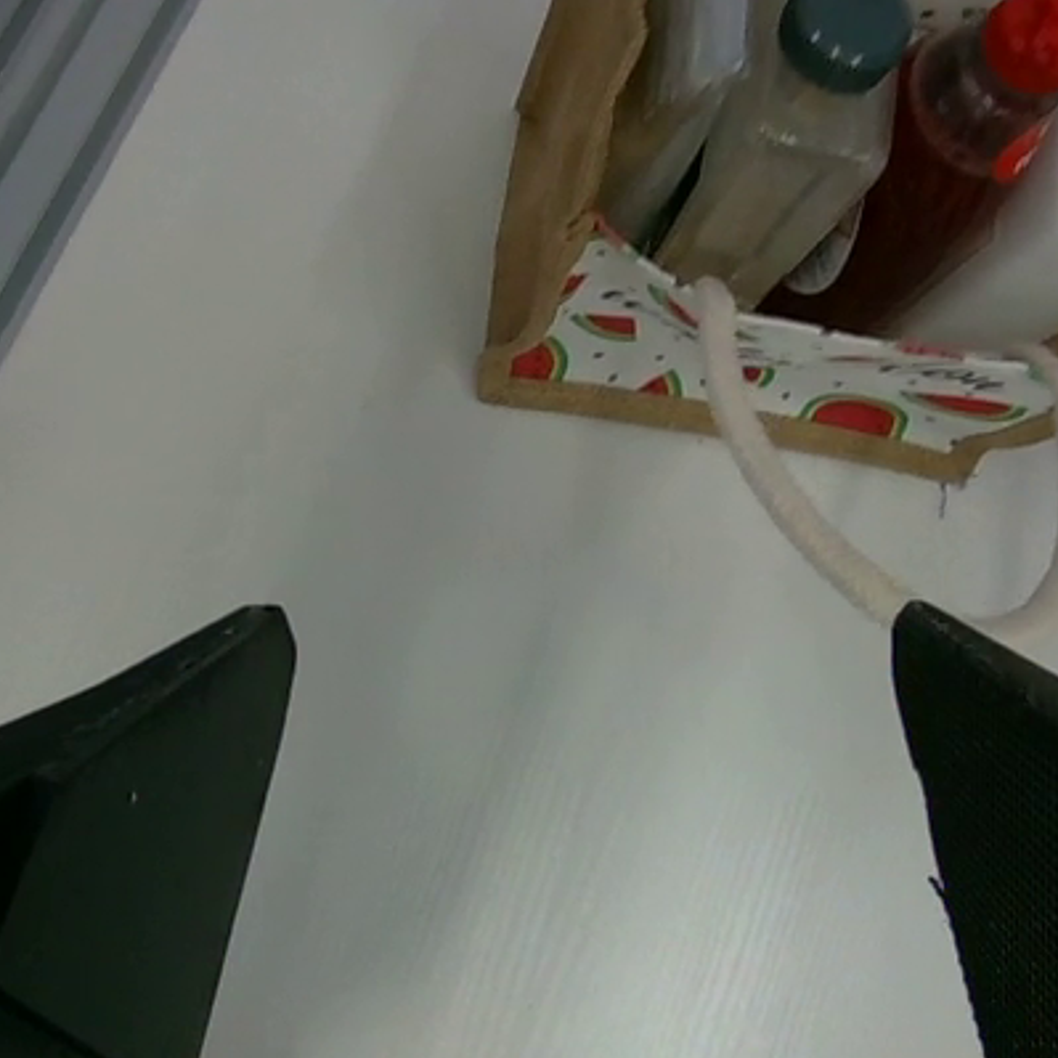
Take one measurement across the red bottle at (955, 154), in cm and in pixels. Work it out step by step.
Real span ≈ 4.0 cm
Opposite edges: (898, 118), (1010, 188)
Apparent span = √((1010 − 898)² + (188 − 118)²) = 132 px
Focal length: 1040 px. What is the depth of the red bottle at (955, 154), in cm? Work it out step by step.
Depth = focal length × real span ÷ apparent span = 1040 × 4.0 ÷ 132 = 31.5 cm
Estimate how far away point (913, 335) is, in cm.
39.1
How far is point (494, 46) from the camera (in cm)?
45.9
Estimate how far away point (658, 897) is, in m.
0.403
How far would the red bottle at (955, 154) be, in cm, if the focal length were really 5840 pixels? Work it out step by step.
Depth = focal length × real span ÷ apparent span = 5840 × 4.0 ÷ 132 = 177.0 cm
